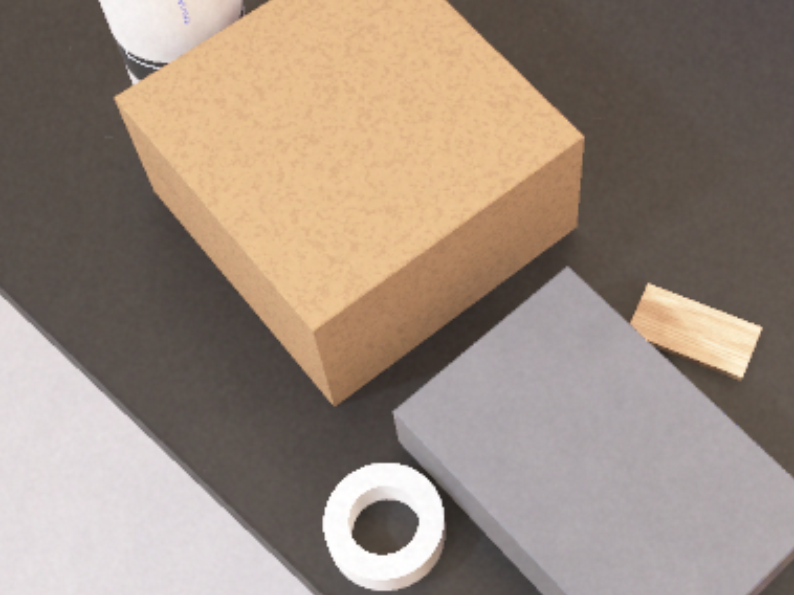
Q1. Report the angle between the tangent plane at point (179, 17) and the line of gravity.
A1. ~0 deg

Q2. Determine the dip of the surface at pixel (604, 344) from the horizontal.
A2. ~0 deg

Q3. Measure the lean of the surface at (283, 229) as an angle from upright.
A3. ~90 deg

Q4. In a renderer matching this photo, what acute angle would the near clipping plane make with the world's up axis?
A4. ~63 deg

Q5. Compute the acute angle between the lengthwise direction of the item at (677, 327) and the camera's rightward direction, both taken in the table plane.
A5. ~26 deg

